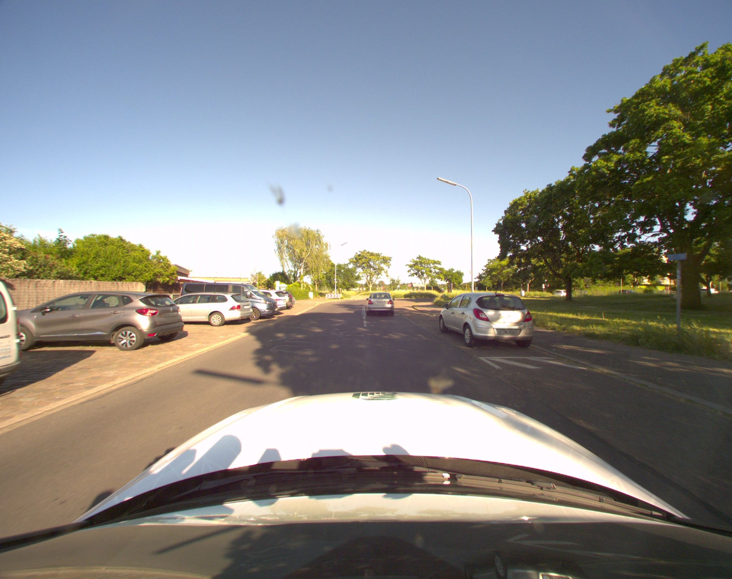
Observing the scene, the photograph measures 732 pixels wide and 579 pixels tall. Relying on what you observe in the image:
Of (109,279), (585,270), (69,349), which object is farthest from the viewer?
(585,270)

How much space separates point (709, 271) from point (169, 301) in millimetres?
29827

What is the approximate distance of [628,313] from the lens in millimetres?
15887

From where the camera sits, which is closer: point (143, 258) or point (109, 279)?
point (109, 279)

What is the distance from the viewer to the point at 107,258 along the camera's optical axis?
537 inches

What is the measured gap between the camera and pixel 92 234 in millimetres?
14305

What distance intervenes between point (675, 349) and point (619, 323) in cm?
510

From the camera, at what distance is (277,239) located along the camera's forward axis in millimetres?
48361

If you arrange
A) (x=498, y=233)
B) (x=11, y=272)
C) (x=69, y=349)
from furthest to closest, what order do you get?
(x=498, y=233) → (x=11, y=272) → (x=69, y=349)

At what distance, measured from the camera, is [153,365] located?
228 inches

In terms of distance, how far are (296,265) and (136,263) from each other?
109 ft

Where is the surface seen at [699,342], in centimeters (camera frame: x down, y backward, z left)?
(120, -613, -736)

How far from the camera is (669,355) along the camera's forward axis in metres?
5.98

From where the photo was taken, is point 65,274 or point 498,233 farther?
point 498,233

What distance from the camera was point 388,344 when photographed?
7.61m

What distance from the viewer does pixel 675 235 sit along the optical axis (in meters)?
16.9

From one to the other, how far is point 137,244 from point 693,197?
30524mm

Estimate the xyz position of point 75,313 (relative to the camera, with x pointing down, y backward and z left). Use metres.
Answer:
(0.67, -7.19, 7.75)

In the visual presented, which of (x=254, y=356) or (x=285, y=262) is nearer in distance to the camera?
(x=254, y=356)

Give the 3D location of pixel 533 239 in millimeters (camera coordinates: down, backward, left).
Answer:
(-5232, -30160, -17909)

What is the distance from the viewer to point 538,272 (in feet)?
98.5

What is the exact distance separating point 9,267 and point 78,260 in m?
3.48

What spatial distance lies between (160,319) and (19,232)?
11927 millimetres
